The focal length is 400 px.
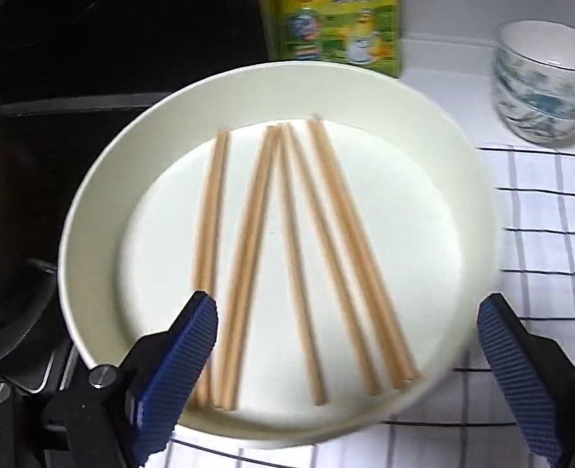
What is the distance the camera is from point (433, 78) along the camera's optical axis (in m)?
0.41

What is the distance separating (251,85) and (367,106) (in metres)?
0.10

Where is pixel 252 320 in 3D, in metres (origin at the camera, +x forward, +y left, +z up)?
(0.258, 0.024, -0.057)

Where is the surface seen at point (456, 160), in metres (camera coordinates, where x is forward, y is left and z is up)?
(0.259, -0.119, 0.051)

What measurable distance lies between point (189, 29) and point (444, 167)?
0.28 meters

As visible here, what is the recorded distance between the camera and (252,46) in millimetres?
364

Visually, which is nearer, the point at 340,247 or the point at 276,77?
the point at 340,247

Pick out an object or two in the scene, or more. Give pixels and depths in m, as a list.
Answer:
- white dish [102, 171]: 0.285 m

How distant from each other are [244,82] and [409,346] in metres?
0.25

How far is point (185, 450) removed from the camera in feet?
0.77

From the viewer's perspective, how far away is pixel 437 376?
0.17 meters

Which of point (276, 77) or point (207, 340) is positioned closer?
point (207, 340)

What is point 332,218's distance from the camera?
0.29 m

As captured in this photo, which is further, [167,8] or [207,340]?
[167,8]

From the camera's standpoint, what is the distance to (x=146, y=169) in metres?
0.33

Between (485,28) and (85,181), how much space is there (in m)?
0.42

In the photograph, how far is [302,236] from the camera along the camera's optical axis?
0.29 metres

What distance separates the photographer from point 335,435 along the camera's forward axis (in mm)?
162
